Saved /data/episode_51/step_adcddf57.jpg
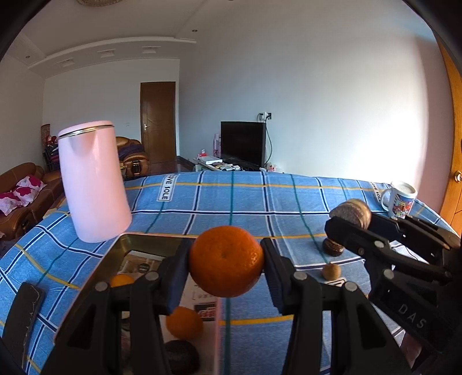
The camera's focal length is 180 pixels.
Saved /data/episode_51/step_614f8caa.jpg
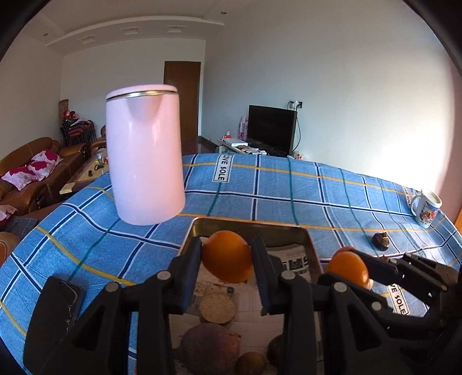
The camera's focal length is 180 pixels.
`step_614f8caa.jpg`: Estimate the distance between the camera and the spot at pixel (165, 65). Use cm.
It's 303.4 cm away.
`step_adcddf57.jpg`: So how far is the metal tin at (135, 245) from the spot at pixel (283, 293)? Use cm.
Close to 23.7 cm.
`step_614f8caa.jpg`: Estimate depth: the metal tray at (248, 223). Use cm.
The depth is 22.0 cm.
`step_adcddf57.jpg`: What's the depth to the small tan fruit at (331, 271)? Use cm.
The depth is 19.5 cm.
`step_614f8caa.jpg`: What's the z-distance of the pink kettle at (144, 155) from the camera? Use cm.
About 22.5 cm from the camera.
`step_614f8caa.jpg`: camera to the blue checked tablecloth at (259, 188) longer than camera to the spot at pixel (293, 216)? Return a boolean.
True
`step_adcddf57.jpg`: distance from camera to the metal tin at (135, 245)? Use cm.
Its depth is about 23.7 cm.
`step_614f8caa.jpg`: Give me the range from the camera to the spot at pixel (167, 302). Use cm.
It's roughly 6.3 cm from the lens.
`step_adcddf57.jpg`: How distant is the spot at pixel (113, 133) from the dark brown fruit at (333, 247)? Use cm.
Around 44.0 cm.
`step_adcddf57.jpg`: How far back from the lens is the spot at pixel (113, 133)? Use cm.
It's roughly 26.7 cm from the lens.
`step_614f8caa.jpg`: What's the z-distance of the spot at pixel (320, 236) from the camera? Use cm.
26.4 cm from the camera.
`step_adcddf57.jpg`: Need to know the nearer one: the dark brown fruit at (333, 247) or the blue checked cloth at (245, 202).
The dark brown fruit is closest.
